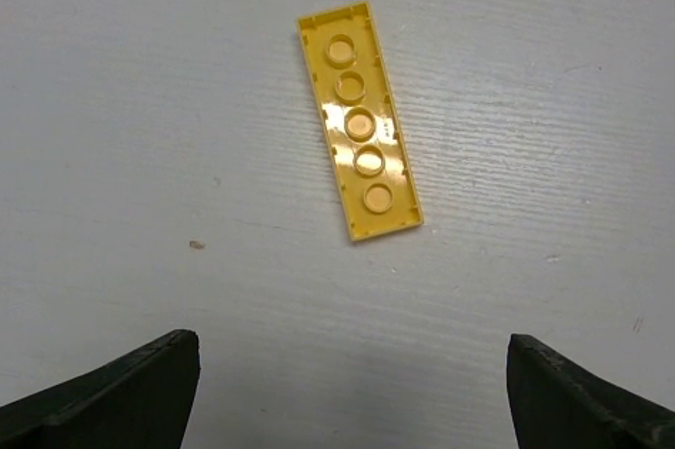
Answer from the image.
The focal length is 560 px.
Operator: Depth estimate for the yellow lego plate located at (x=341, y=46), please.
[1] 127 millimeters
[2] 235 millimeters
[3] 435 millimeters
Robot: [2]
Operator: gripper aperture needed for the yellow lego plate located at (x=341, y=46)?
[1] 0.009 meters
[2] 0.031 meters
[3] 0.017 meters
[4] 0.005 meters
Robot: [2]
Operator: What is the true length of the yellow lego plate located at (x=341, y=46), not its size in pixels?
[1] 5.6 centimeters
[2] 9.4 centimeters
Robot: [2]
